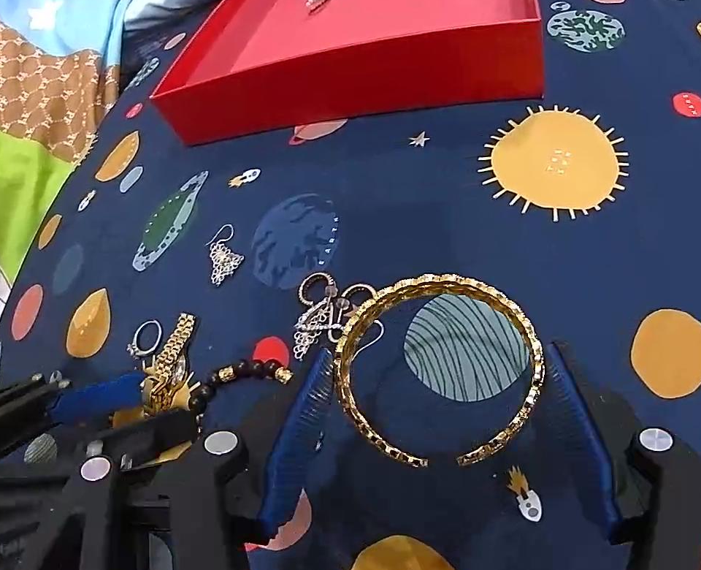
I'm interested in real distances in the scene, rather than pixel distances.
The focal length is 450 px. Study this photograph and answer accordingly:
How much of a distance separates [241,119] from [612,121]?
0.700ft

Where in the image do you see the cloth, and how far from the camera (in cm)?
(692,189), 15.5 cm

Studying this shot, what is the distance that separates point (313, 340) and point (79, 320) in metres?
0.182

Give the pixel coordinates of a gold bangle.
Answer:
(440, 372)

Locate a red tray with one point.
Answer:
(364, 87)

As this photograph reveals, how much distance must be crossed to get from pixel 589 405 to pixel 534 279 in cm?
9.4

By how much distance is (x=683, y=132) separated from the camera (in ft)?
0.551

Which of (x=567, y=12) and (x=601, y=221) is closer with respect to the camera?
(x=601, y=221)

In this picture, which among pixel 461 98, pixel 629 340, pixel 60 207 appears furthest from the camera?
pixel 60 207

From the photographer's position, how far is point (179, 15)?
0.468 meters

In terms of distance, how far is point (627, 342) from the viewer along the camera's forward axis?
0.470ft

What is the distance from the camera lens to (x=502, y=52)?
0.608ft

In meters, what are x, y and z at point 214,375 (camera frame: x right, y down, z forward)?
(-0.064, 0.042, 0.201)

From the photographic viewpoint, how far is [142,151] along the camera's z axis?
1.075 feet

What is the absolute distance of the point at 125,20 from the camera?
1.531 ft

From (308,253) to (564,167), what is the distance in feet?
0.417

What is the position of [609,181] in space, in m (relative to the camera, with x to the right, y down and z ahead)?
(0.114, -0.045, 0.173)

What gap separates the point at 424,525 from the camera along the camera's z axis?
0.145m

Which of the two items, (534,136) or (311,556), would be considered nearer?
(311,556)

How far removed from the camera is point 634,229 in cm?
16.0
